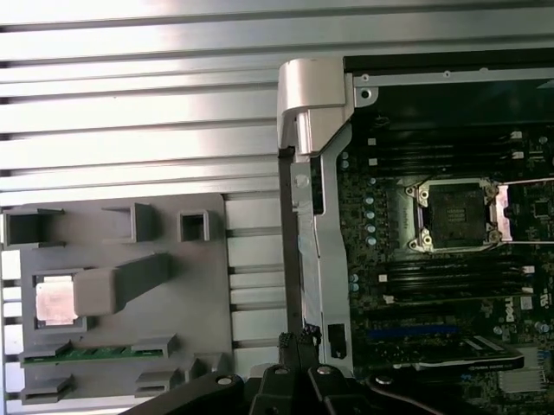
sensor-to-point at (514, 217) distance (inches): 14.0
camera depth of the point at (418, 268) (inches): 13.8
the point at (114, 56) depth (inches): 14.7
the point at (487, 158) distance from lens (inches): 13.9
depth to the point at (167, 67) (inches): 14.7
